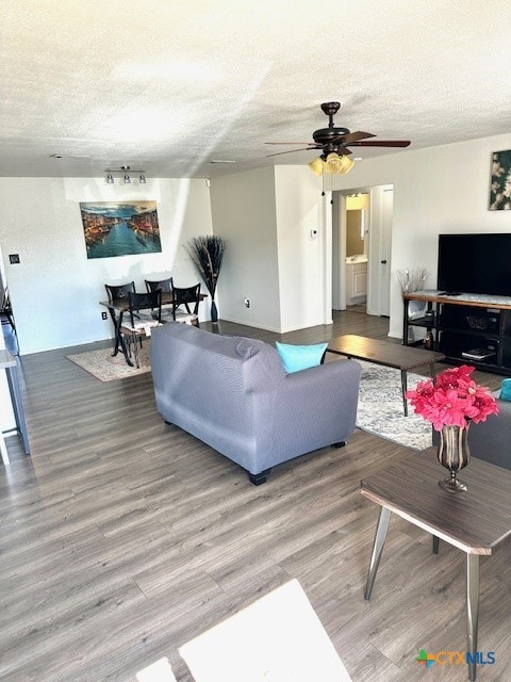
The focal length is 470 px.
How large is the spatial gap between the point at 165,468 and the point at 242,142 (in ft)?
10.2

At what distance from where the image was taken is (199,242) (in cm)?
799

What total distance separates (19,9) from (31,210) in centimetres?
534

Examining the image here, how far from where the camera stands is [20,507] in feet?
9.50

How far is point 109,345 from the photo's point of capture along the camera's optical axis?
6965 millimetres

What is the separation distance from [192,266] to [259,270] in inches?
56.4

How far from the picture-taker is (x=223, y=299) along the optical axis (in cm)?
836

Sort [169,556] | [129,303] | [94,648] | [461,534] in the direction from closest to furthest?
[461,534] < [94,648] < [169,556] < [129,303]

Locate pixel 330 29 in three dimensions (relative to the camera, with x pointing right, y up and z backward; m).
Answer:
(0.33, 1.35, -2.02)

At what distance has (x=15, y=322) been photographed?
6.57 meters

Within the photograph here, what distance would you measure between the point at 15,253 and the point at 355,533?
19.6 ft

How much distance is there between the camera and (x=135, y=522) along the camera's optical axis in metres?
2.70

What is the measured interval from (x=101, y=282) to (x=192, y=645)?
6887 millimetres

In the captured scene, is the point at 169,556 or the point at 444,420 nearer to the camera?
the point at 444,420

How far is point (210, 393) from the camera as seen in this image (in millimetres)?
3158

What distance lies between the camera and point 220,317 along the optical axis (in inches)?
334

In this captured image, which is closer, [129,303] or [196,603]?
[196,603]

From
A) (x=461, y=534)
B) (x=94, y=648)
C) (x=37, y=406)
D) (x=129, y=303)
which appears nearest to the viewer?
(x=461, y=534)

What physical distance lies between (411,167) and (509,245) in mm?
1668

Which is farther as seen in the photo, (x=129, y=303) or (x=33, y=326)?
(x=33, y=326)

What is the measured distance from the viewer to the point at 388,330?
6867mm

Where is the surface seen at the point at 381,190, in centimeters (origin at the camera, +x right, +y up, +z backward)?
(206, 246, -762)

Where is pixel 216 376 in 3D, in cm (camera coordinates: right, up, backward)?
(-25, -23, -302)
